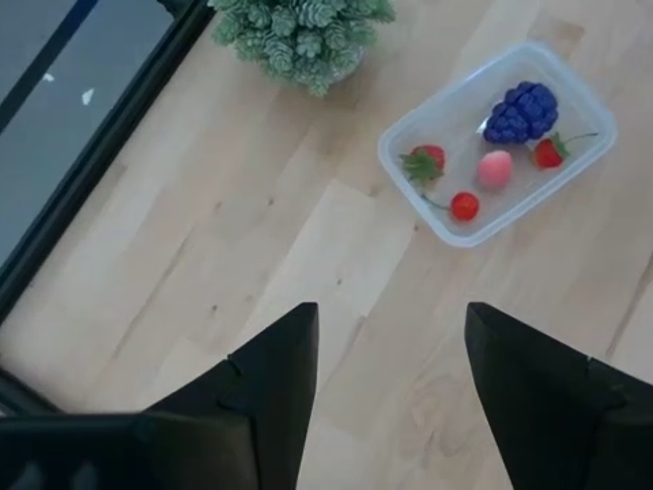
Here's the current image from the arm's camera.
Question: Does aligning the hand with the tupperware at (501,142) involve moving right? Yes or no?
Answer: Yes.

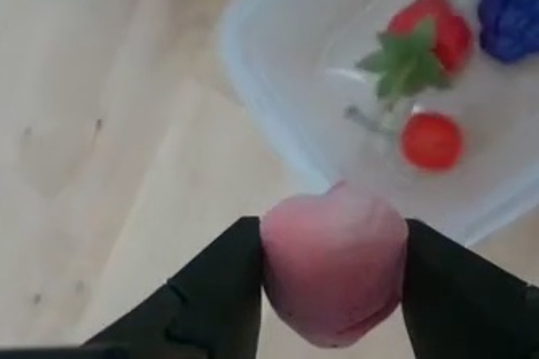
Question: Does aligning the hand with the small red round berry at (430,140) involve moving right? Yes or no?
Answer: Yes.

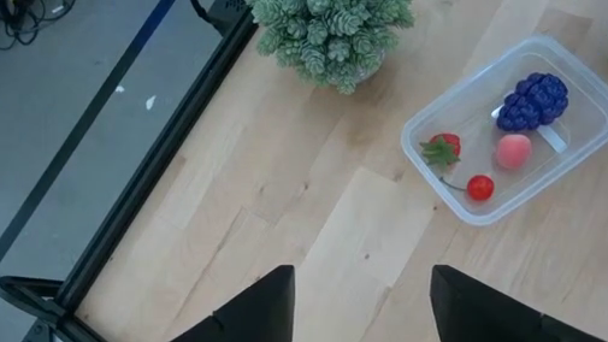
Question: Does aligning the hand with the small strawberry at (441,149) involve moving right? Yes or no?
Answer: Yes.

